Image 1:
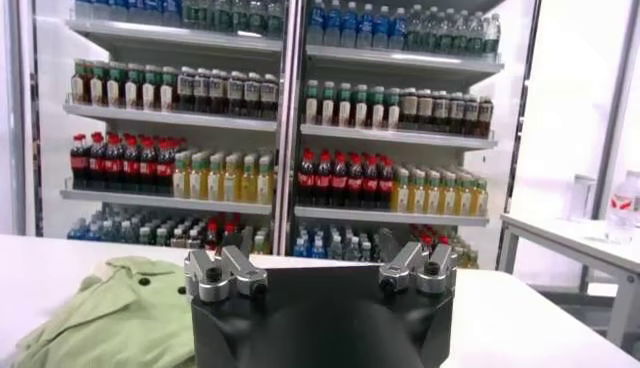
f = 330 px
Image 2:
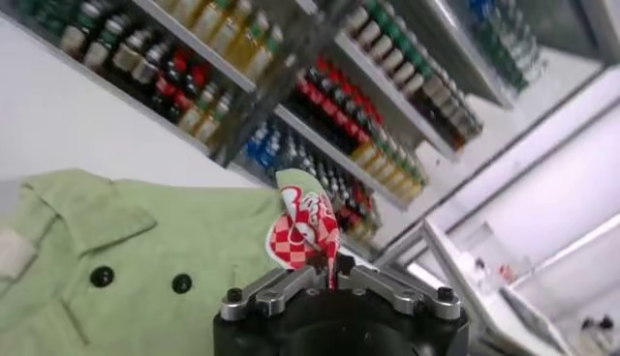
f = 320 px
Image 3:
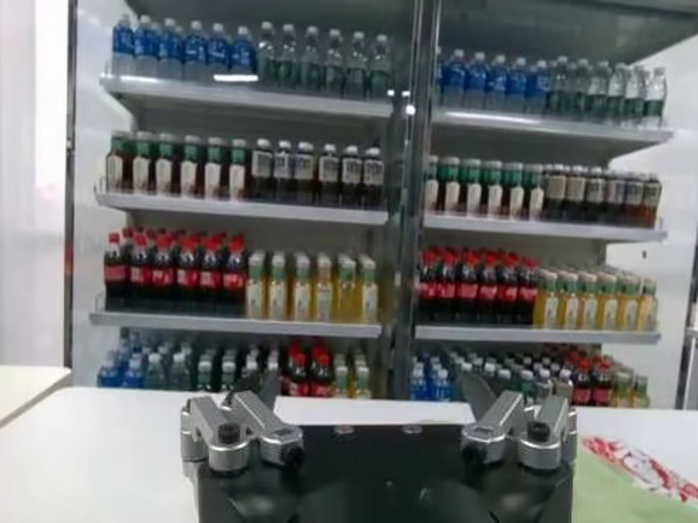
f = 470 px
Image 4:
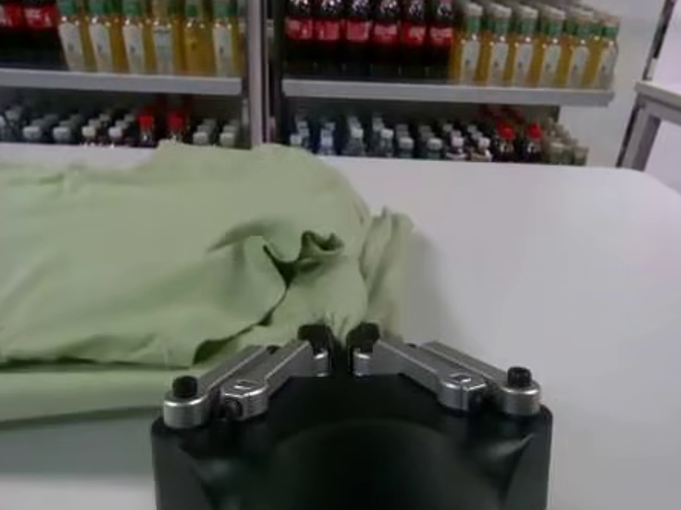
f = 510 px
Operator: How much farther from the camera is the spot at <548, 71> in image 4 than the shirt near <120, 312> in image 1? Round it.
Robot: 3 feet
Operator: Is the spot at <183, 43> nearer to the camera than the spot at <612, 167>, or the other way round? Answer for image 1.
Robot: the spot at <183, 43>
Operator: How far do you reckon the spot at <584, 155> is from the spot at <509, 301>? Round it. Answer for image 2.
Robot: roughly 5 feet
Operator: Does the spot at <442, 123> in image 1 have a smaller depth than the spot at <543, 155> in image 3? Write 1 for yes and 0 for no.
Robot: 1
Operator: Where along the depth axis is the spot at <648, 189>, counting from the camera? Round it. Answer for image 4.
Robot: roughly 2 feet
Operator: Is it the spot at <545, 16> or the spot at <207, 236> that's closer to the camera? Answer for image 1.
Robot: the spot at <207, 236>
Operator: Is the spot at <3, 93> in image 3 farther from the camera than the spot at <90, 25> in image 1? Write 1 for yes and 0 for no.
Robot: 1
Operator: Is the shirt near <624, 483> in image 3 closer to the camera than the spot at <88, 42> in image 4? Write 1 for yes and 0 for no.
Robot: 1
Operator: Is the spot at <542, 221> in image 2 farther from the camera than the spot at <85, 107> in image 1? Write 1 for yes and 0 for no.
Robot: 1
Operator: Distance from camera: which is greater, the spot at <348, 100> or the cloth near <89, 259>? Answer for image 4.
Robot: the spot at <348, 100>
